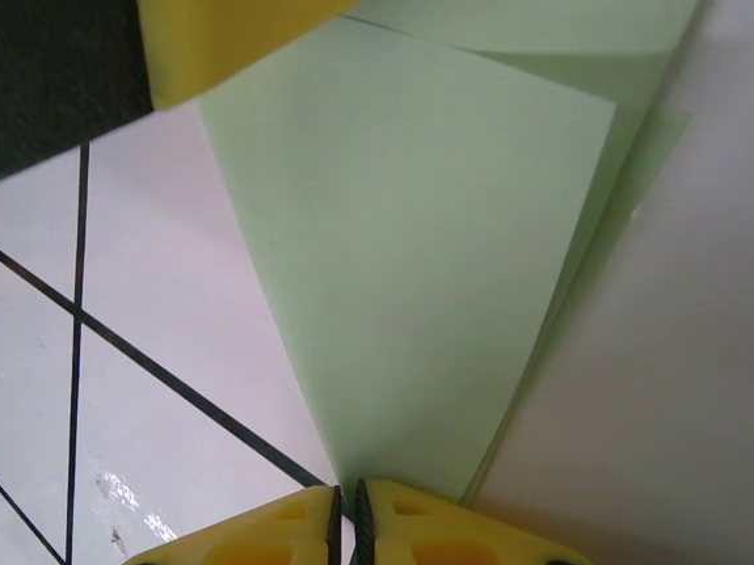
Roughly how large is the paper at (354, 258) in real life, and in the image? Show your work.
Actual size ≈ 6.2 cm
Edge pixels: (305, 396), (431, 44)
Size in the image = √((431 - 305)² + (396 - 44)²) = 374 px
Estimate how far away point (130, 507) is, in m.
0.145
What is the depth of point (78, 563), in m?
0.174
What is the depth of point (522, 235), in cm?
7.0
